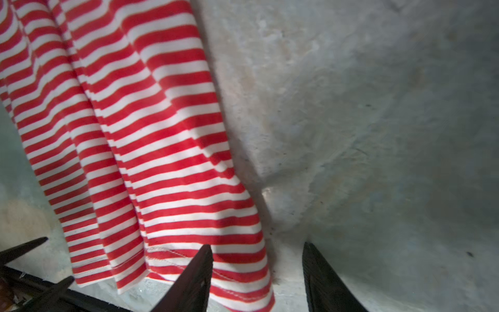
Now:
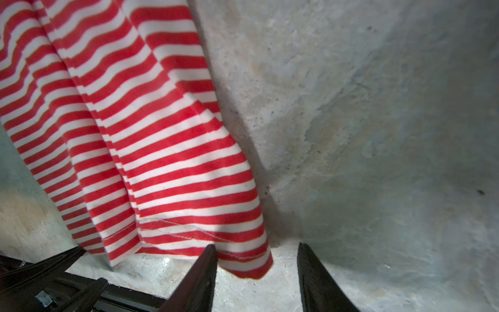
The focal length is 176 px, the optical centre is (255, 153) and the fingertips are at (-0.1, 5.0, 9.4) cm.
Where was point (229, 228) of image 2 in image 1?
[234, 267]
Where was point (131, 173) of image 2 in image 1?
[144, 203]
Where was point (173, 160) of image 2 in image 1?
[185, 196]
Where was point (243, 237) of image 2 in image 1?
[248, 278]
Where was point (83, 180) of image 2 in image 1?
[98, 210]
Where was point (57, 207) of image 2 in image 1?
[63, 228]
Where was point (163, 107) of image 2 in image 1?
[180, 150]
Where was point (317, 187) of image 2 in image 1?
[319, 234]
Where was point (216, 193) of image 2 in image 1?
[224, 232]
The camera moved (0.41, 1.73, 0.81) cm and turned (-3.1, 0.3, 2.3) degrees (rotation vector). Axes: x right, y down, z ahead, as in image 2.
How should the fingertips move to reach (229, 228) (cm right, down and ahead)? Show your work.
In image 1: (234, 267)
Lens distortion: small, but non-square pixels can throw off triangulation
Estimated depth ≈ 9.3 cm
Right of the camera ≈ -1.4 cm
Down from the camera ≈ 3.7 cm
Offset = (right, down, depth) - fingertips = (-1.4, 3.7, 9.3) - (-0.1, 5.0, 9.4) = (-1.3, -1.3, -0.1) cm
Between the fingers? maybe
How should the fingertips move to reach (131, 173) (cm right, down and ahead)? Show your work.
In image 1: (144, 203)
Lens distortion: small
Without the rotation = (144, 203) rotated by (3.1, -0.3, -2.3) degrees = (146, 197)
Shift in y = 197 - 173 = 24 px
Pixels from centre = 197 - 153 = 44 px
Depth = (focal length × move down - pixels from centre × move ahead) / shift = (176 × 1.73 - 44 × 0.81) / 24 = (304.48 - 35.64) / 24 = 268.84 / 24 = 11.2 cm
Right of the camera = (x - centre x) × depth / focal length = (131 - 255) × 11.2 / 176 = -7.9 cm
Down from the camera = (y - centre y) × depth / focal length = (173 - 153) × 11.2 / 176 = 1.3 cm
Offset = (right, down, depth) - fingertips = (-7.9, 1.3, 11.2) - (-0.1, 5.0, 9.4) = (-7.8, -3.7, 1.8) cm
Between the fingers? no
